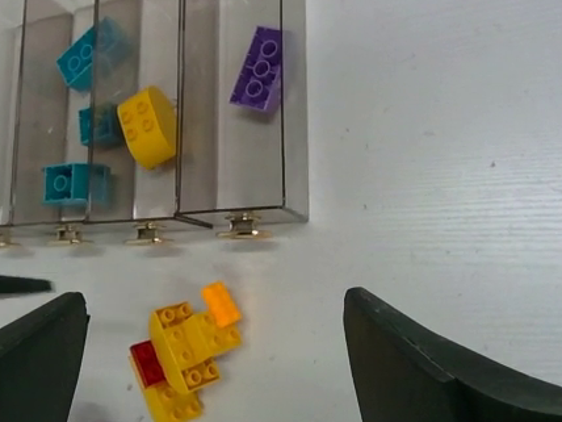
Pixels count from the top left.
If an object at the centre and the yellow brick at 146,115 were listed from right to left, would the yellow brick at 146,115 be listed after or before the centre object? After
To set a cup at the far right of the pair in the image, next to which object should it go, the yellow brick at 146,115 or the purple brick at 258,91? The purple brick
